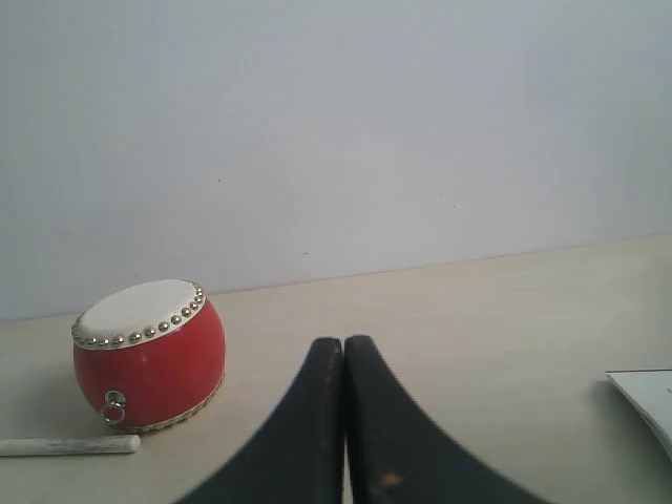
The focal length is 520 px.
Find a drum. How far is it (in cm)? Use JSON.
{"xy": [150, 357], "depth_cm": 45.5}
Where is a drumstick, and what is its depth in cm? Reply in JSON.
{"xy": [68, 445], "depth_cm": 47.3}
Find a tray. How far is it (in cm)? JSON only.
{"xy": [645, 399], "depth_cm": 41.7}
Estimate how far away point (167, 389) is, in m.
0.467
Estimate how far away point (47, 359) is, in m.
0.631
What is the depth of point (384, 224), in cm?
67.8
